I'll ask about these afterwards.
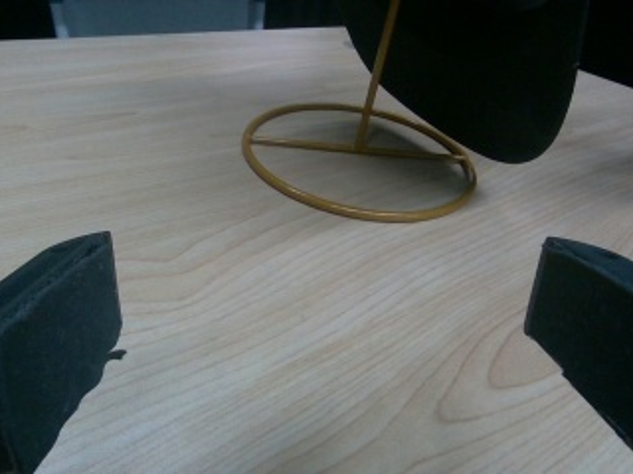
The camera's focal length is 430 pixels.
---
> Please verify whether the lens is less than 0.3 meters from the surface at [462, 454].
Yes
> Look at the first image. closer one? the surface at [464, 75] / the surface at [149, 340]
The surface at [149, 340]
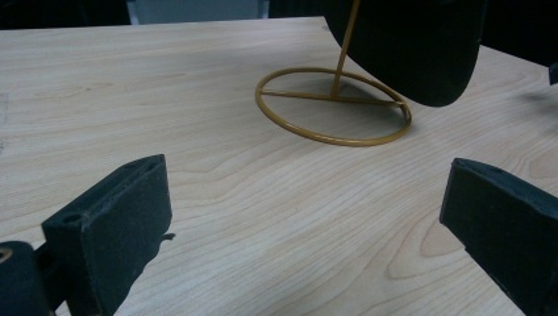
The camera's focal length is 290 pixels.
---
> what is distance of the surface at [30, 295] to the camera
0.049 meters
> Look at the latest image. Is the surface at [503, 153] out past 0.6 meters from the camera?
No
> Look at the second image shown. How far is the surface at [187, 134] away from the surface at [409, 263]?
0.178 meters
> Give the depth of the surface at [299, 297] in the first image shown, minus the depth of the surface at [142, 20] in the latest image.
-1.295 meters
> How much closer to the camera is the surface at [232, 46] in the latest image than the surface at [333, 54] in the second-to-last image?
0.091 meters
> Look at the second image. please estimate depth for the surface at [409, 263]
0.154 meters
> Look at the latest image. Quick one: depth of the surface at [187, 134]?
0.227 meters
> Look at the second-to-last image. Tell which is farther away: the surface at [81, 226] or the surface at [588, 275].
The surface at [81, 226]
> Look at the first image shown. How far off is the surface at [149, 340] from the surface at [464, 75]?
0.204 meters
